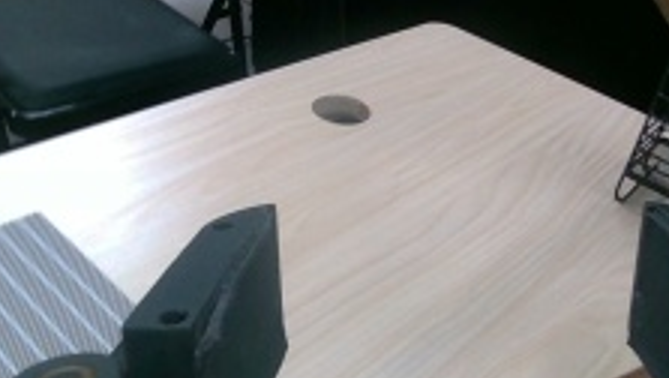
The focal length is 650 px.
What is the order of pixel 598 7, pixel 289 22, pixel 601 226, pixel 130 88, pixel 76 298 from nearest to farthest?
pixel 76 298 < pixel 601 226 < pixel 130 88 < pixel 598 7 < pixel 289 22

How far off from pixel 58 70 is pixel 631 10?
96.5cm

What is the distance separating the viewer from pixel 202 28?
48.10 inches

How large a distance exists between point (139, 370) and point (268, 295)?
0.023 m

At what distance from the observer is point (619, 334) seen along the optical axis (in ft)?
1.222

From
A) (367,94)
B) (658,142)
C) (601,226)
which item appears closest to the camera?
(601,226)

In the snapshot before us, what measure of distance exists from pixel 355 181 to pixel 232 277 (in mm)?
394

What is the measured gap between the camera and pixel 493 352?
0.352m

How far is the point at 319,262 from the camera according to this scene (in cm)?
39.7

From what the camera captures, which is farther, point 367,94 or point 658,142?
point 367,94

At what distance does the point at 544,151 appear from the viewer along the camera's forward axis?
53.5cm

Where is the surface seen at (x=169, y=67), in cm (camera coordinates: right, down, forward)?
(-26.1, -19.4, 108.2)

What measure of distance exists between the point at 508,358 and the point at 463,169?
0.185m

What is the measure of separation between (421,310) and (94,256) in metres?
0.190

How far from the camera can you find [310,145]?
504 mm

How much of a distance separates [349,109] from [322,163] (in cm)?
8.9

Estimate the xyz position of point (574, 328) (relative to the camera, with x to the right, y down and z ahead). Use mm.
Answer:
(143, 83, 372)

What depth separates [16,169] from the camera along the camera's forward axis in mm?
442

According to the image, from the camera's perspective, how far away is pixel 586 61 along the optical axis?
1247mm

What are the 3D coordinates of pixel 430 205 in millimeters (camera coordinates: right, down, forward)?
(69, 12, 456)

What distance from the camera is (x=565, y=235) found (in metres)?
0.444

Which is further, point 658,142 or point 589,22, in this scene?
point 589,22

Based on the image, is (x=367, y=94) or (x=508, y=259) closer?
(x=508, y=259)
